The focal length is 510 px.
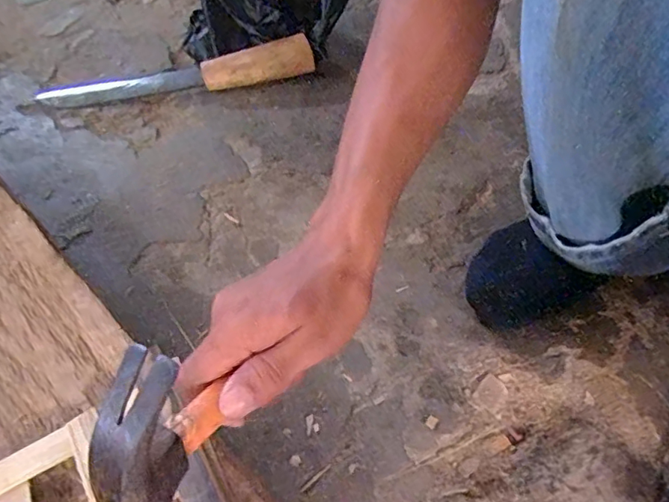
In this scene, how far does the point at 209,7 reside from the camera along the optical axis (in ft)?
1.947

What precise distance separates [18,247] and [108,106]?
242 millimetres

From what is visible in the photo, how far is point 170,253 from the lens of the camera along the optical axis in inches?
18.96

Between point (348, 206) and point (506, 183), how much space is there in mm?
286

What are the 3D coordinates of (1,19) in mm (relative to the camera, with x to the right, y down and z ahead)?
(-458, -319, 716)

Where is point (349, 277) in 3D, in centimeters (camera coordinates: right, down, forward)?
(0.9, 1.5, 27.6)

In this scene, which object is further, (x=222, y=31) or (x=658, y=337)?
(x=222, y=31)

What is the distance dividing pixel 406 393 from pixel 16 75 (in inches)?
23.68

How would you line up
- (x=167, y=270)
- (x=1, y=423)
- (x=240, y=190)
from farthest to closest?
1. (x=240, y=190)
2. (x=167, y=270)
3. (x=1, y=423)

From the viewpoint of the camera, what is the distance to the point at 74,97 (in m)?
0.603

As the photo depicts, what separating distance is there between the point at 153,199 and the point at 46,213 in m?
0.098

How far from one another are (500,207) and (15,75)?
597 mm

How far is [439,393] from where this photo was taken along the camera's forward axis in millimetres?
397

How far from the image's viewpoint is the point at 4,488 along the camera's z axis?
1.030 feet

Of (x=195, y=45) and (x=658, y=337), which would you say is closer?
(x=658, y=337)

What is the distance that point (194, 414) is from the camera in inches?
9.57

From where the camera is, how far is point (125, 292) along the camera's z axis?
1.496 ft

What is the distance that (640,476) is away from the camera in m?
0.359

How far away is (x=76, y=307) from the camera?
38.8 cm

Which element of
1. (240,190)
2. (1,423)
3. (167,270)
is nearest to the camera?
(1,423)

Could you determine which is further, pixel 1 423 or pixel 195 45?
pixel 195 45

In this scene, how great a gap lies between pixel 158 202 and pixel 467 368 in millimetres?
335

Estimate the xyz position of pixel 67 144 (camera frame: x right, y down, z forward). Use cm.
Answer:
(-29.2, -11.7, 56.7)
